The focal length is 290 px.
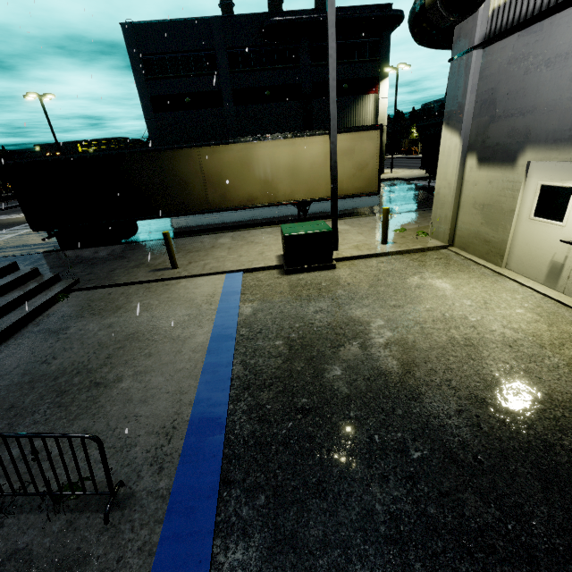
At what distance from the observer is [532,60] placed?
5.80m

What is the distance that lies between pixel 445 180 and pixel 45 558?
424 inches

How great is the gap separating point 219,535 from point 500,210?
27.7 ft

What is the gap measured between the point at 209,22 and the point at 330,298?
32294mm

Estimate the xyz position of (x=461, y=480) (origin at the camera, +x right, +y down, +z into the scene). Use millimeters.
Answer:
(1774, 1963, 2889)

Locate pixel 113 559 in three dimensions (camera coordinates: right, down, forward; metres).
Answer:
(-1.52, 2.41, 2.52)

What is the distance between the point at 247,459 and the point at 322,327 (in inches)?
112

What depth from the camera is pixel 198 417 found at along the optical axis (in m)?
3.84

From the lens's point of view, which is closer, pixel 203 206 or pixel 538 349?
pixel 538 349

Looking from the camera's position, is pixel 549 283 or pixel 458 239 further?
pixel 458 239

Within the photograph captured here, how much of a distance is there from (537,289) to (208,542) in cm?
738

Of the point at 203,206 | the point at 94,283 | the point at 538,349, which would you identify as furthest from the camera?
the point at 203,206

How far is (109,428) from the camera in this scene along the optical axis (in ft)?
12.5

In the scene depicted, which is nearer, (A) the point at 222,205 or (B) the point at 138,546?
(B) the point at 138,546

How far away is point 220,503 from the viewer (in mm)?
2893

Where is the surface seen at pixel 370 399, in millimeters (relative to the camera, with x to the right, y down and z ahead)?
(1158, 1550, 3920)

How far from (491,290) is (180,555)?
708 cm

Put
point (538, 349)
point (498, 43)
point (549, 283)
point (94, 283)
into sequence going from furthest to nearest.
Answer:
1. point (94, 283)
2. point (498, 43)
3. point (549, 283)
4. point (538, 349)

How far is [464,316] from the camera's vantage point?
5.51 meters

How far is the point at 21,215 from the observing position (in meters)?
29.2

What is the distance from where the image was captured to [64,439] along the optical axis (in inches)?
146

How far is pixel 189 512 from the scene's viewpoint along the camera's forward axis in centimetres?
280

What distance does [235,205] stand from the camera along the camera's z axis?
12641 millimetres
